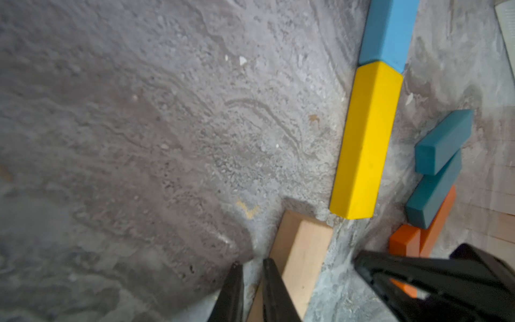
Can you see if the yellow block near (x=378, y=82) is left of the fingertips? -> Nope
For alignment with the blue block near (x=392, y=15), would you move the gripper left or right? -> Right
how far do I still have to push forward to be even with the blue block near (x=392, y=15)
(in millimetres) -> 64mm
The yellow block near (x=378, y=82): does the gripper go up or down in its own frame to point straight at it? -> Up
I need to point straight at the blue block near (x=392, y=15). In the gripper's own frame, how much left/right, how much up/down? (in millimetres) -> 78mm to the right; 113mm up
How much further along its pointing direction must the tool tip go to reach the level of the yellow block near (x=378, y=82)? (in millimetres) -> 50mm
